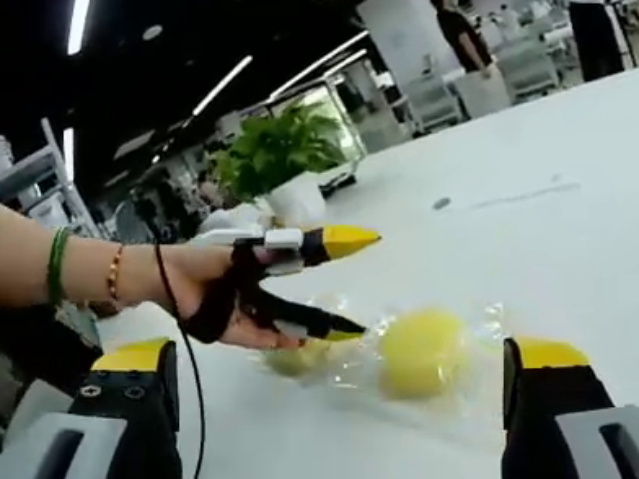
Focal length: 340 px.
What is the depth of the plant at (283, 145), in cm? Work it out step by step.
Physical span ≈ 36.0 cm
Edge pixels: (217, 172), (338, 123)
Span in the image = √((338 − 217)² + (172 − 123)²) = 131 px
Distance from the camera = focal length × physical span / span in the image = 340 × 36.0 / 131 = 93.4 cm
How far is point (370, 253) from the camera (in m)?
0.570
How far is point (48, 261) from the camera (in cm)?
21.6
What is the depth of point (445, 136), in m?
1.061
